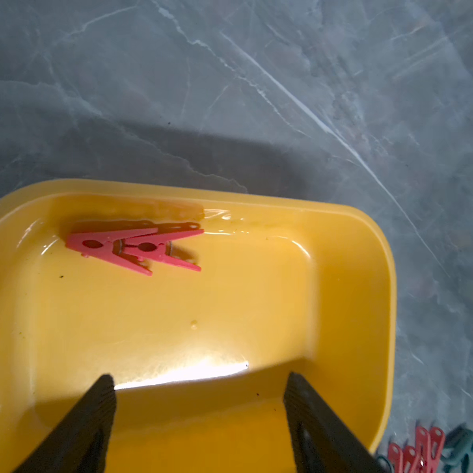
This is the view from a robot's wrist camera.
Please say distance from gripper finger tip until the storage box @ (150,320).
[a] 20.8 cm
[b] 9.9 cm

[b]

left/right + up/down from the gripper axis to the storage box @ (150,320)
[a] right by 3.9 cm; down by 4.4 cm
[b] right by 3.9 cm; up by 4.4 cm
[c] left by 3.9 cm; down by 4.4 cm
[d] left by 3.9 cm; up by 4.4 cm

[c]

